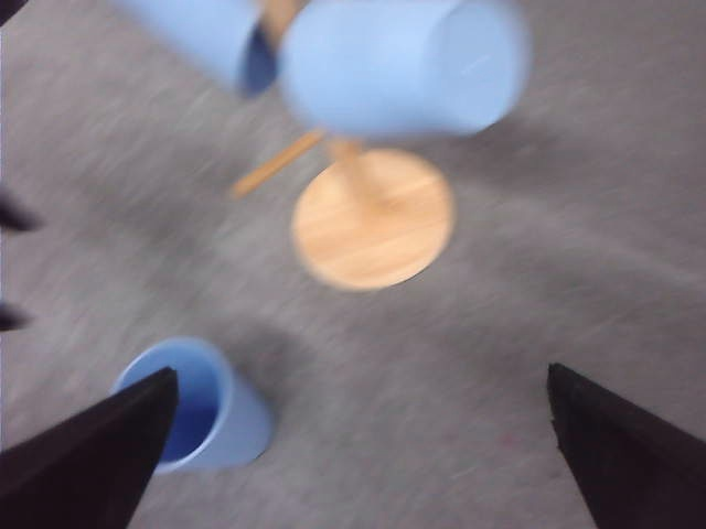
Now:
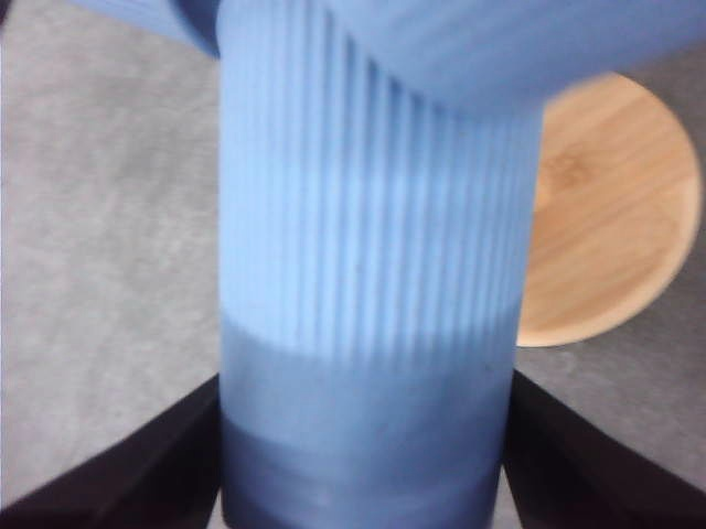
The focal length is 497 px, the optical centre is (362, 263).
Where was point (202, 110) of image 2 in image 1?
[186, 116]
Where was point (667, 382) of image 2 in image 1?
[408, 315]
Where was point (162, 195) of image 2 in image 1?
[139, 161]
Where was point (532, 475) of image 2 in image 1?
on the gripper
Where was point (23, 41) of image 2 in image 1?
[41, 17]
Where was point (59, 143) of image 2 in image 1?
[56, 103]
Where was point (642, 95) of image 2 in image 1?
[435, 181]
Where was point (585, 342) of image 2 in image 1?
[377, 292]
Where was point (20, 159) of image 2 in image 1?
[14, 103]
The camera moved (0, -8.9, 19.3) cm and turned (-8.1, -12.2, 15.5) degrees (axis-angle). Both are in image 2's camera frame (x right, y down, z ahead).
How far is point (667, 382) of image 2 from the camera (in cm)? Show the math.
Same point in image 1: (408, 315)
Lens distortion: small
Corrected for the turn = (408, 315) rotated by (8.1, 12.2, -15.5) degrees = (520, 216)
Parallax in y = 216 - 382 = -166 px
Pixels from centre = 216 - 263 = -47 px
Depth = (focal length * move down - pixels from centre * move ahead) / parallax = (497 * (-8.9) - (-47) * 19.3) / (-166) = (-4423.3 - (-907.1)) / (-166) = -3516.2 / (-166) = 21.2 cm
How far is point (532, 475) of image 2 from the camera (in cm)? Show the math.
Same point in image 1: it moves with the camera, so can't triangulate
Estimated depth: about 7.6 cm
